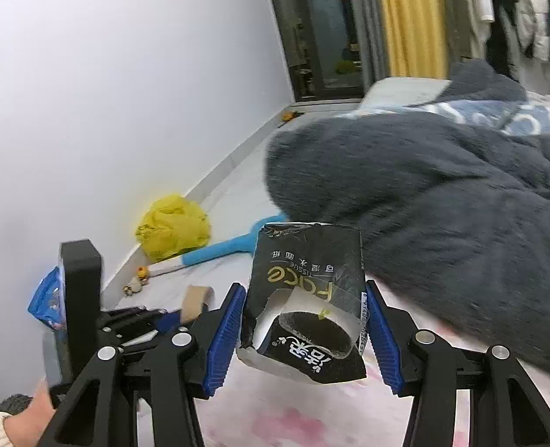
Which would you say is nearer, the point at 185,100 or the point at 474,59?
the point at 474,59

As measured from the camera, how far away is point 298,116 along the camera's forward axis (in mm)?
2117

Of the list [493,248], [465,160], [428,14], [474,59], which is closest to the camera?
[493,248]

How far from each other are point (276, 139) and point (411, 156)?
0.496 ft

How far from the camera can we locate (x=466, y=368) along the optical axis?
0.184 feet

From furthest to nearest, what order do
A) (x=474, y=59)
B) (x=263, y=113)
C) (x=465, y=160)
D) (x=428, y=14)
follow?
(x=263, y=113)
(x=428, y=14)
(x=474, y=59)
(x=465, y=160)

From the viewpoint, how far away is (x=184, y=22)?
3.520ft

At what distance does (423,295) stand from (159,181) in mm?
1214

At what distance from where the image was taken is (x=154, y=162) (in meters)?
1.14

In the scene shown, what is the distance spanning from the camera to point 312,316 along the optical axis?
0.320ft

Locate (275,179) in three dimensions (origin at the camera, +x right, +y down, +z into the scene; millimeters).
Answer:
(0, -52, 311)

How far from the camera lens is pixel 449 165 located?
0.797 ft

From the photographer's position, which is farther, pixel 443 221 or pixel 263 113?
pixel 263 113

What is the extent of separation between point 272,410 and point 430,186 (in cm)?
26.9

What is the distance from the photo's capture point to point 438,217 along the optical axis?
23.2cm

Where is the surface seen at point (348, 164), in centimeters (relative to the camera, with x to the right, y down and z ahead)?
(7.1, -5.8, 25.1)

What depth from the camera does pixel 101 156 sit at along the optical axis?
90.0cm

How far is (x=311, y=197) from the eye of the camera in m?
0.28

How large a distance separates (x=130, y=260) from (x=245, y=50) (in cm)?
148.8

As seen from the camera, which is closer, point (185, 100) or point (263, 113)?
point (185, 100)

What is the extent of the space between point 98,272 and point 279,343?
118mm

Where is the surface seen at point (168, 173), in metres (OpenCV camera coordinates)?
(-0.524, -0.237, 1.227)

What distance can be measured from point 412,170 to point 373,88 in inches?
34.16
